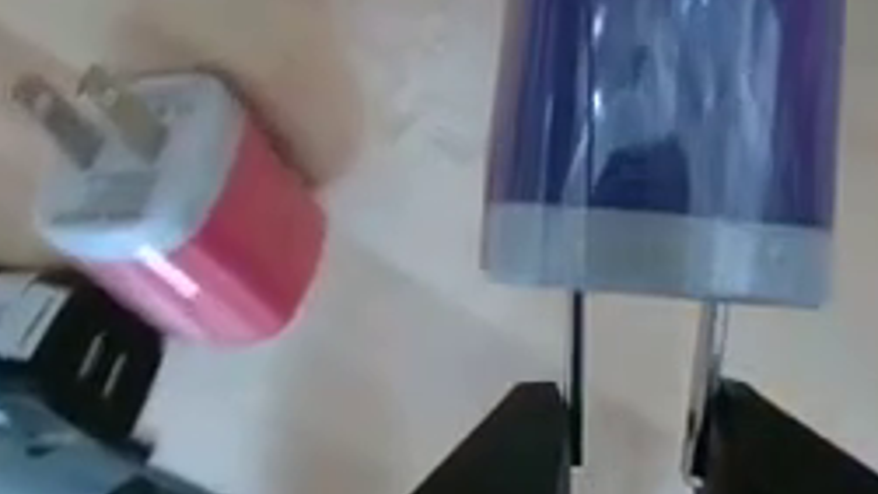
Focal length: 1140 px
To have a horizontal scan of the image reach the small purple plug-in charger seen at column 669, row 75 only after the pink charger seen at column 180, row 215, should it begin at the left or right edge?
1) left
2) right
1
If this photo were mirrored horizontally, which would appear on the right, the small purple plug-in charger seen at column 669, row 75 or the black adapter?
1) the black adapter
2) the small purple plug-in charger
1
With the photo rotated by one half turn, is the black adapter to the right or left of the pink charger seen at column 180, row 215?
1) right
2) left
1
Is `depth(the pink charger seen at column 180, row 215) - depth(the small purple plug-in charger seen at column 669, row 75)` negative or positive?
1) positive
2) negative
1
